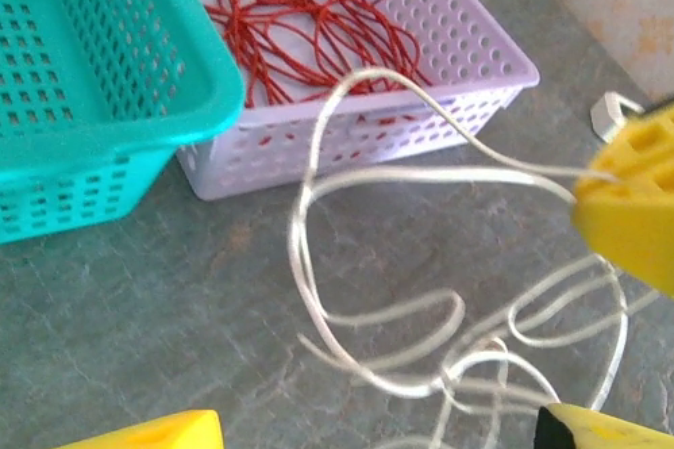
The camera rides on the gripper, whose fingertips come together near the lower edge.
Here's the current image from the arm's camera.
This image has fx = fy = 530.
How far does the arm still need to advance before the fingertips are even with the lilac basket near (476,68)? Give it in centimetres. Around 36.7 centimetres to go.
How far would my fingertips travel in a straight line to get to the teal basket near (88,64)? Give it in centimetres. 30.9 centimetres in a straight line.
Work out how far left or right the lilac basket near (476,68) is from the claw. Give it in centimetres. About 7.8 centimetres right, I think.
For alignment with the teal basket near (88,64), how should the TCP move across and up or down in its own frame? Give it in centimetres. Move 17.2 centimetres left and 2.8 centimetres up.
